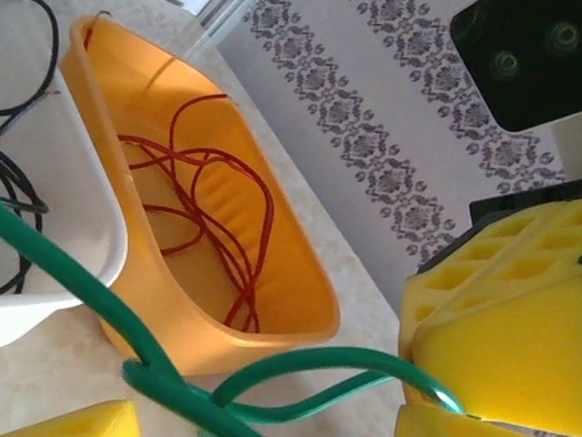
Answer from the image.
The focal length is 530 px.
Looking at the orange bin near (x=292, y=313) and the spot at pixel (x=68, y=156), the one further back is the orange bin near (x=292, y=313).
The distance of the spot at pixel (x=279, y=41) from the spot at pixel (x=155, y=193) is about 17.9 inches.
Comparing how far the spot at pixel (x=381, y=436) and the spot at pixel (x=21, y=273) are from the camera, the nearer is the spot at pixel (x=21, y=273).
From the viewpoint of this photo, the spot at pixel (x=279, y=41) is 30.0 inches away.
